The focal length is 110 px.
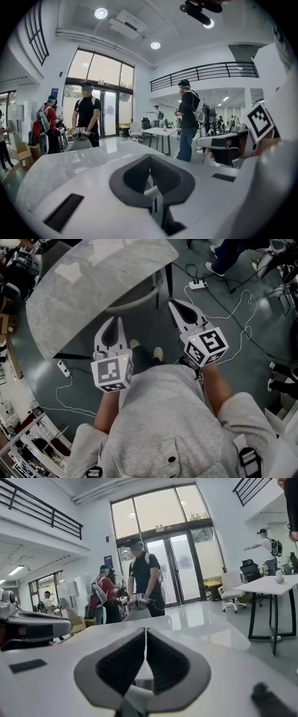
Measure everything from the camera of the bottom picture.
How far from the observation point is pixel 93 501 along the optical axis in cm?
328.8

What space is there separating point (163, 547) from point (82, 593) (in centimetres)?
325.6

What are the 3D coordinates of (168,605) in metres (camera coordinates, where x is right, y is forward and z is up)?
(0.666, 3.983, -0.283)

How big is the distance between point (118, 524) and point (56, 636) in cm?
458.5

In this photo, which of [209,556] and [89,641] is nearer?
[89,641]

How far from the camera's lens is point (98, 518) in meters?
3.40

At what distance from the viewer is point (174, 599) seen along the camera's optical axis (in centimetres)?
392.1

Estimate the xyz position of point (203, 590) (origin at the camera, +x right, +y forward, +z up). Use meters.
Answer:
(1.929, 3.779, 0.173)

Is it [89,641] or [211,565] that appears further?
[211,565]

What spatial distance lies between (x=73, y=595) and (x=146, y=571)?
11.063 ft

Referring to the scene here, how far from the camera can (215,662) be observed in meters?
0.41

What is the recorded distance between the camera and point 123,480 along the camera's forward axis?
2690 millimetres

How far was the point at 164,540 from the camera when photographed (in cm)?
359.5

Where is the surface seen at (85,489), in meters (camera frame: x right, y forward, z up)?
(-2.693, 2.901, 4.321)

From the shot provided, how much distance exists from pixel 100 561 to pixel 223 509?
16.092 feet

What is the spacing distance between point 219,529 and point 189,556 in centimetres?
142.7

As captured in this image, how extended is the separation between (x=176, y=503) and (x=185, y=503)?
1.189 ft

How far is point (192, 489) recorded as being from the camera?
10.084ft

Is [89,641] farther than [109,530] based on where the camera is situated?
No

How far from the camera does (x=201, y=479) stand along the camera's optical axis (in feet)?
8.75

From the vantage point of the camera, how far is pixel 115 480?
8.545ft
